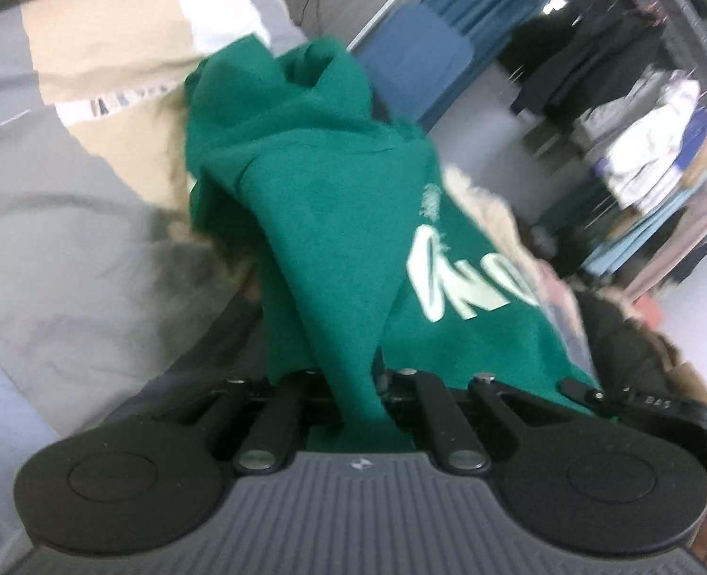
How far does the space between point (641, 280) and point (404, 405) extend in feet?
7.873

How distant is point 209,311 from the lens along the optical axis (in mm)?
226

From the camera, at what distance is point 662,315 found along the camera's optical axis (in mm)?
2017

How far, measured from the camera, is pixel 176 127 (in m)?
0.308

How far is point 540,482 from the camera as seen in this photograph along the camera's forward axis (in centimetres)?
5.0

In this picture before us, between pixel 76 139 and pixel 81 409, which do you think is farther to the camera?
pixel 76 139

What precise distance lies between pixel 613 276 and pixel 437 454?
251.7cm

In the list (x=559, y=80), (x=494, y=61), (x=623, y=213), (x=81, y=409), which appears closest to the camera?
(x=81, y=409)

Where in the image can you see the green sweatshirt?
(326,240)

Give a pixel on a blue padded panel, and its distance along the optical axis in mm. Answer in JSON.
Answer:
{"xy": [411, 69], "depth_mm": 1206}

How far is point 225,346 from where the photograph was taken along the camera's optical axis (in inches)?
8.69

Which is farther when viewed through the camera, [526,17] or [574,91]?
[526,17]

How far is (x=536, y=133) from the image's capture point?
2.000 meters

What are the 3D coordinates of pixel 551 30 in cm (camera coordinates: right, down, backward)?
(101.1, -131.1, -128.8)

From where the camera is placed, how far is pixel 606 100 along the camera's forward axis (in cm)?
107.4

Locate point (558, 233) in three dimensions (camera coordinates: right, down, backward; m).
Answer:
(1.530, -0.390, -2.373)

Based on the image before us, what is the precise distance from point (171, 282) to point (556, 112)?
1637mm

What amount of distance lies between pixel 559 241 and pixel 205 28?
256.7cm

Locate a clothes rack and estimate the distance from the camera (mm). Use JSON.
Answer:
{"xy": [658, 130], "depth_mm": 1088}

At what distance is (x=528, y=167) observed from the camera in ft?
7.650
